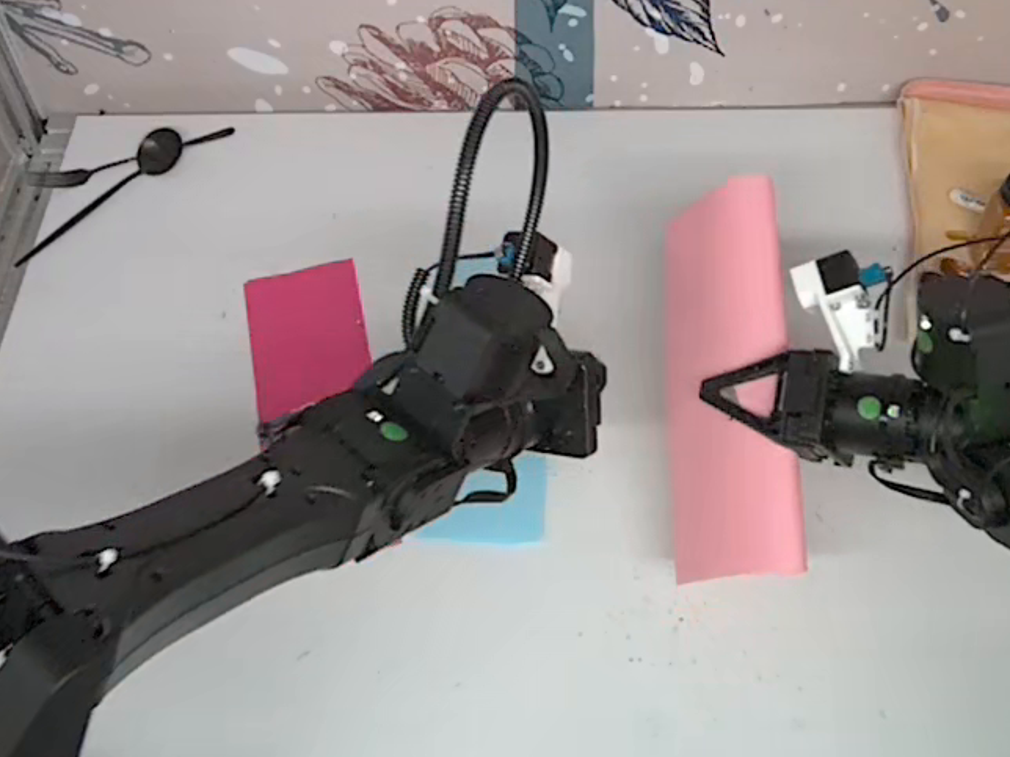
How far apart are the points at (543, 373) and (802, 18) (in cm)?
62.1
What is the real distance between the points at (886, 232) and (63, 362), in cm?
80.3
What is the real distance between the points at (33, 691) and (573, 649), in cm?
52.0
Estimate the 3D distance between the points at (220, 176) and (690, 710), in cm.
70.6
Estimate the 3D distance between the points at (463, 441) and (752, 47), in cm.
71.8
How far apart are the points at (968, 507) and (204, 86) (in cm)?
89.0
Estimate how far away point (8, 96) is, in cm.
122.0
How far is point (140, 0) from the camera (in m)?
1.124
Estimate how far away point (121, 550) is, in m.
0.489
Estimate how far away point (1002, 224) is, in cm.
103.9
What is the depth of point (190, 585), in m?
0.495
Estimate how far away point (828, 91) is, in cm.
127.1
